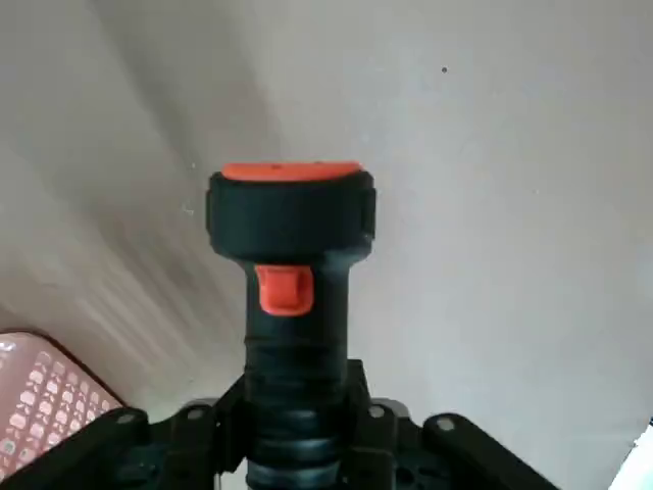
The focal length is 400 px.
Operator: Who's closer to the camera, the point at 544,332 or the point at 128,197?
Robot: point at 128,197
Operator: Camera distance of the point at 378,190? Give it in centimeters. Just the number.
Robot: 32
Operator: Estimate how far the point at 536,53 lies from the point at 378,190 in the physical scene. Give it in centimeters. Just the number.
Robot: 14
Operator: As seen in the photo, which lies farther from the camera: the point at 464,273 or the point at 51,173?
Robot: point at 464,273
